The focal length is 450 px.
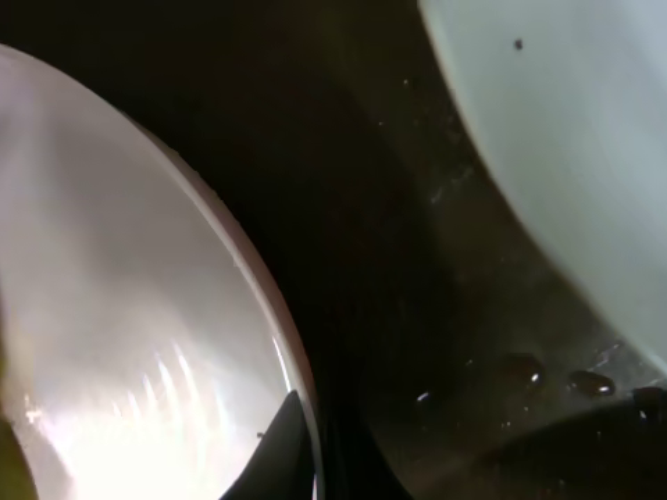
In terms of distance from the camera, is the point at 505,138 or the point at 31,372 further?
the point at 31,372

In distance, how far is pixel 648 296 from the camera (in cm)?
7.3

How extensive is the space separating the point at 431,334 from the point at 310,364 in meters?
0.03

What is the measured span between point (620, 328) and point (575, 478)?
1.23 inches

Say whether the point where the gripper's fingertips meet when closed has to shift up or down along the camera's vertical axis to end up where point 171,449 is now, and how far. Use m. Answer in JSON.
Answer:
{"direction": "down", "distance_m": 0.020}

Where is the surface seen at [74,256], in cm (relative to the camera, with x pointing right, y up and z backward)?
(-7.0, -0.2, -11.9)

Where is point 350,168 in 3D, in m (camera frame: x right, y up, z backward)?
(0.003, 0.016, -0.088)

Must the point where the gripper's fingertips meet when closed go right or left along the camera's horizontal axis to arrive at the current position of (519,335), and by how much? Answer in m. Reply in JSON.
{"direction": "right", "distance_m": 0.038}

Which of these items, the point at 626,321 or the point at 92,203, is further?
the point at 92,203

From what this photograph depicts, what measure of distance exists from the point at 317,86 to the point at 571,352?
0.223ft

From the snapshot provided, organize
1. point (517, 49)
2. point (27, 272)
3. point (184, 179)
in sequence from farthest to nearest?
point (27, 272) → point (184, 179) → point (517, 49)

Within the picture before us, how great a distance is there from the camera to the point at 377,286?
9.2 cm

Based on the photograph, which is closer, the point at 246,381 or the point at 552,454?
the point at 552,454

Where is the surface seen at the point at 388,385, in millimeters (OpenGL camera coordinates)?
(12, -29, -96)

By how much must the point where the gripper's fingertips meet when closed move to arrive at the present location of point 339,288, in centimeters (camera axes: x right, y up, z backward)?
(0.5, 2.6, 0.0)

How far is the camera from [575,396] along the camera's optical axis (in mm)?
83

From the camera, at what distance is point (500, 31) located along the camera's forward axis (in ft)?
0.23

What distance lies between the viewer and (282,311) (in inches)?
3.92

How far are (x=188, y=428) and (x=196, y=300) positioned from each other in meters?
0.04

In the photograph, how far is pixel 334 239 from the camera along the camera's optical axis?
93 mm

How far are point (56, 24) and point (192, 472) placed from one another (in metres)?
0.12

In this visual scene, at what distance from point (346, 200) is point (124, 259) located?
62mm

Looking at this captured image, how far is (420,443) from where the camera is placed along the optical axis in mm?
96

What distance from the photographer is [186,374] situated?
0.11 metres

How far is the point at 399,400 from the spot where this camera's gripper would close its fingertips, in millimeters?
18

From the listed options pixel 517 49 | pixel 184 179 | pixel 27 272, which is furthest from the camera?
pixel 27 272

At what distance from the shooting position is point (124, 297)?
116 mm
